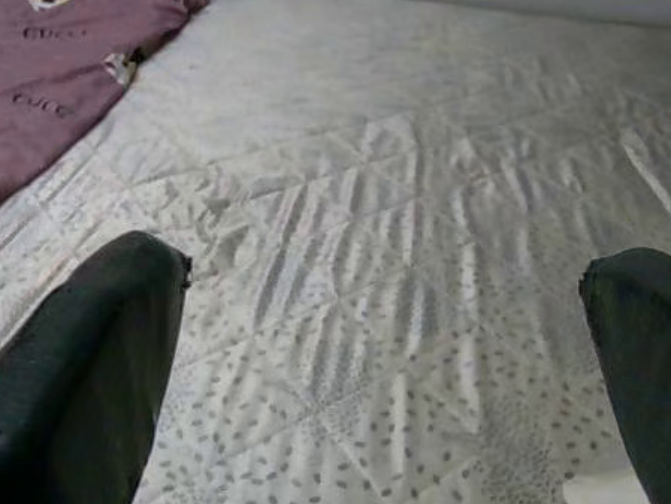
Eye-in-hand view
- Verify: pixel (668, 135) has smaller depth from the camera than pixel (66, 334).
A: Yes B: No
- B
- hey which is further back, pixel (329, 21) or pixel (549, 249)
A: pixel (549, 249) B: pixel (329, 21)
- B
- Distance of pixel (556, 347) from the lens?
A: 29.3 cm B: 57.8 cm C: 14.9 cm D: 7.5 cm
- B
- Checking: how far is pixel (72, 219) from my camera right now?
A: 36.1 cm B: 67.5 cm C: 126.0 cm D: 19.4 cm
- B
- Need depth of pixel (198, 181) from the camera.
A: 130.0 cm B: 74.6 cm C: 226.8 cm
- B
